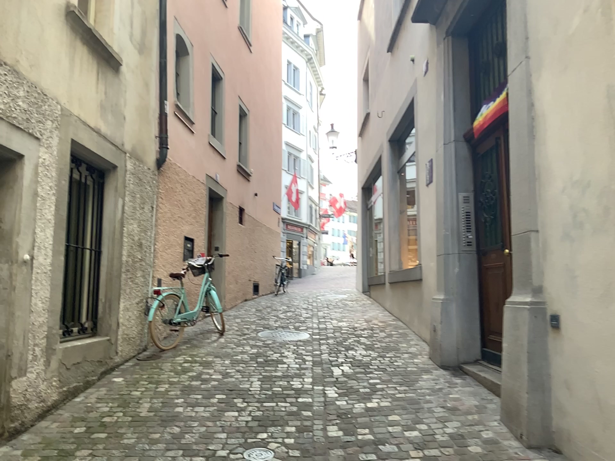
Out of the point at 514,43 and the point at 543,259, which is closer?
the point at 543,259

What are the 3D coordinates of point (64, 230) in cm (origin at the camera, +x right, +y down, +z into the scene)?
(-193, 0, 416)

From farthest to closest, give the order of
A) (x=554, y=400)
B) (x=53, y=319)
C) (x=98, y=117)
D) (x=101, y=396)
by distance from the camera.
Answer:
(x=98, y=117)
(x=101, y=396)
(x=53, y=319)
(x=554, y=400)

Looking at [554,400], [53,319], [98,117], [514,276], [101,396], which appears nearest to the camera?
[554,400]

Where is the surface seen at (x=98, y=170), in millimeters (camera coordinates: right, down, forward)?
(-1922, -568, 4824)

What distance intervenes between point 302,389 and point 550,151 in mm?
2719

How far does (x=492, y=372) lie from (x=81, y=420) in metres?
3.37

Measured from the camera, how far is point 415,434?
331 centimetres

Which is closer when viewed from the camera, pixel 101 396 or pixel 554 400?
pixel 554 400

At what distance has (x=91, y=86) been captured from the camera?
4527 mm

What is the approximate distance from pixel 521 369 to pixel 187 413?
93.4 inches

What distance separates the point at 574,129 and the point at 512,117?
0.82 m

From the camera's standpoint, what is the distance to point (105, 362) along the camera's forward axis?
490 cm

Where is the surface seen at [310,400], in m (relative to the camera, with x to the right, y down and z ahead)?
(0.06, 1.36, 4.10)

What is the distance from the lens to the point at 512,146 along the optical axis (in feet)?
12.0

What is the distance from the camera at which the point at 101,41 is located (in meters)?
4.68

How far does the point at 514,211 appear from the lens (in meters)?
3.52

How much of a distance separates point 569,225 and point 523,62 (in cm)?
129

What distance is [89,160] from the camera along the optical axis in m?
4.61

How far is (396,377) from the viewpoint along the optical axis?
4.68 m

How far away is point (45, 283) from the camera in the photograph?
12.4ft

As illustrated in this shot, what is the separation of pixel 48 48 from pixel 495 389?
14.4 ft
